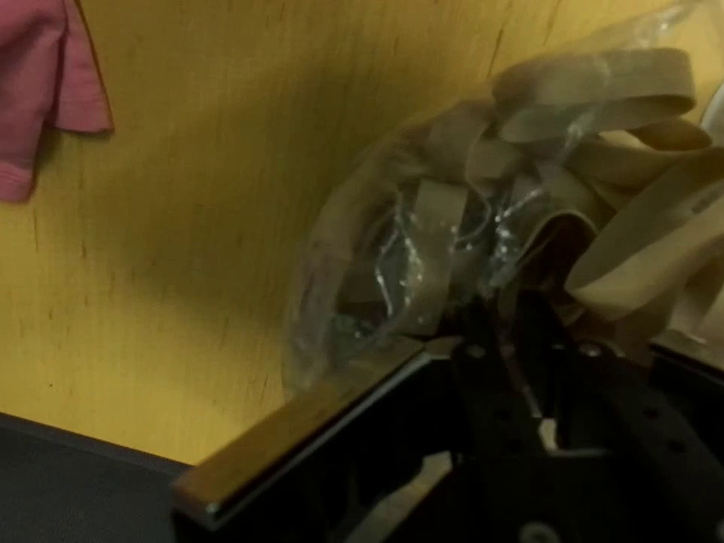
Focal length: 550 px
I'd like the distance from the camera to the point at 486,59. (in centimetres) 24.9 cm
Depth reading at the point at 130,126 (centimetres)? 30.7 cm
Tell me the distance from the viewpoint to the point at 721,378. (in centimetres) 10.7 cm
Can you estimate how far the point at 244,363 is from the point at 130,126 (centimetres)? 15.8 cm
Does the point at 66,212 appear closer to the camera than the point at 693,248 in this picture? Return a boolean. False
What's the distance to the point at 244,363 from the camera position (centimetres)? 37.0 cm
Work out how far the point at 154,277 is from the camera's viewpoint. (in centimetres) 35.2 cm
